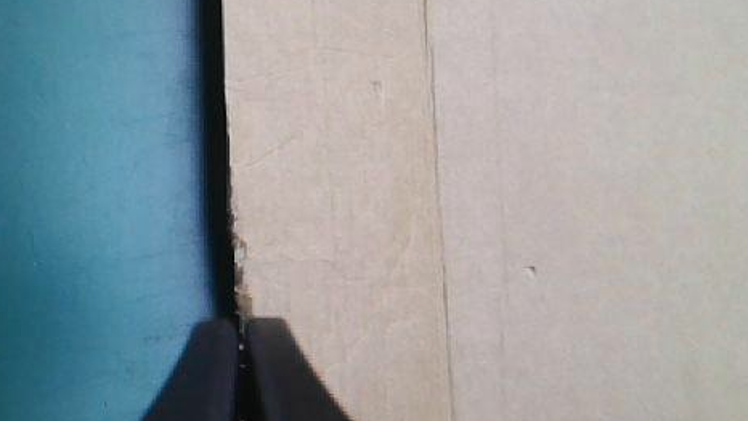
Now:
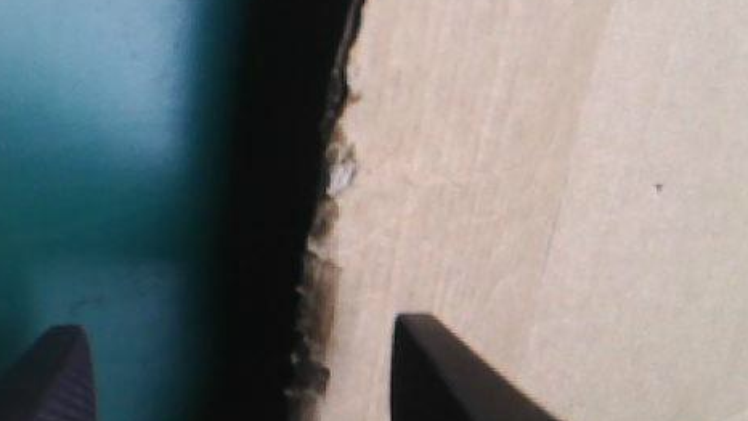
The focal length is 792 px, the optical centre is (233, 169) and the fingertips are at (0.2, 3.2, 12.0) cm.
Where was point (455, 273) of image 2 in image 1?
[339, 306]
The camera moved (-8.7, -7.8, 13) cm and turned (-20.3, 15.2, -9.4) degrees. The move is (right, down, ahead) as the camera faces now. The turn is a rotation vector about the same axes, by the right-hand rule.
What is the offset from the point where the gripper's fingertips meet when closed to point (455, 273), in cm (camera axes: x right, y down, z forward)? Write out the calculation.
Match in image 1: (339, 306)
Lens distortion: small
Without the rotation = (339, 306) rotated by (20.3, -15.2, 9.4) degrees = (126, 20)
Disparity in x = 126 - 455 = -329 px
Pixels from centre = 126 - 233 = -107 px
Depth = (focal length * move right - pixels from centre * move ahead) / disparity = (792 * (-8.7) - (-107) * 13) / (-329) = (-6890.4 - (-1391)) / (-329) = -5499.4 / (-329) = 16.7 cm
Right of the camera = (x - centre x) * depth / focal length = (455 - 233) * 16.7 / 792 = 4.7 cm
Down from the camera = (y - centre y) * depth / focal length = (273 - 169) * 16.7 / 792 = 2.2 cm
Offset = (right, down, depth) - fingertips = (4.7, 2.2, 16.7) - (0.2, 3.2, 12.0) = (4.5, -1.0, 4.7) cm
Is that point where the fingertips would close? no
